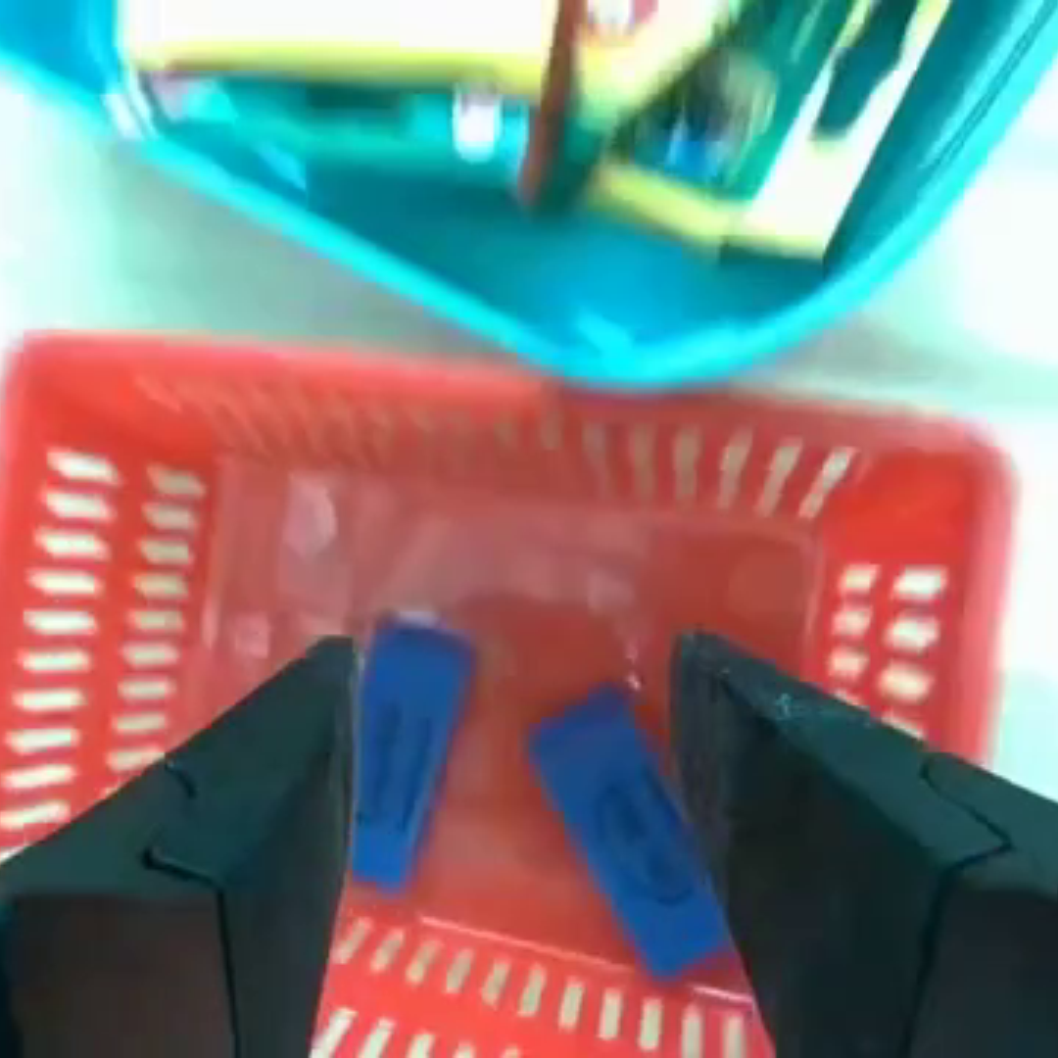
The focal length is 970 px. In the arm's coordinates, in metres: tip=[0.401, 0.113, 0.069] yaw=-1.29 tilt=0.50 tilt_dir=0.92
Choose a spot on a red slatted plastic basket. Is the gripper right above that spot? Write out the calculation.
Red slatted plastic basket: pixel (95, 589)
Spot straight below the gripper: (626, 636)
Error right in the image ≈ -0.094 m
Error up in the image ≈ 0.008 m
Image right, in the arm's axes = (cos(yaw), sin(yaw)) = (cos(-1.29), sin(-1.29)) = (0.277, -0.961)
Image up, in the arm's axes = (-sin(yaw), cos(yaw)) = (0.961, 0.277)
Move = error right · image right + error up · image up = -0.094 · (0.277, -0.961) + 0.008 · (0.961, 0.277) = (-0.018, 0.093) m
New position = tip + move = (0.401, 0.113) + (-0.018, 0.093) = (0.383, 0.206) m
Length of the move = √((-0.018)² + 0.093²) = 0.095 m
Lined up (within 0.02 m)? 0.095 ≥ 0.02, so no
